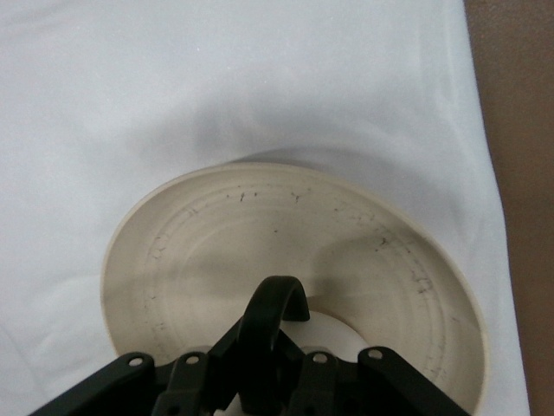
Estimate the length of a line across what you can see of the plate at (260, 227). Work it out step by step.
Physical span ≈ 21.1 cm
Edges: (111, 246), (470, 304)
Span in pixels = √((470 - 111)² + (304 - 246)²) = 364 px
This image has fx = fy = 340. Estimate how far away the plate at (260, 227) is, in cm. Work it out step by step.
Distance from the camera = focal length × physical span / span in pixels = 340 × 21.1 / 364 = 19.7 cm
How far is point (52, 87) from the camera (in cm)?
20.7
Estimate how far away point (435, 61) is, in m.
0.151
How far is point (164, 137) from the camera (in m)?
0.200
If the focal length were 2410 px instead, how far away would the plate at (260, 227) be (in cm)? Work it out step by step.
Distance from the camera = focal length × physical span / span in pixels = 2410 × 21.1 / 364 = 139.7 cm
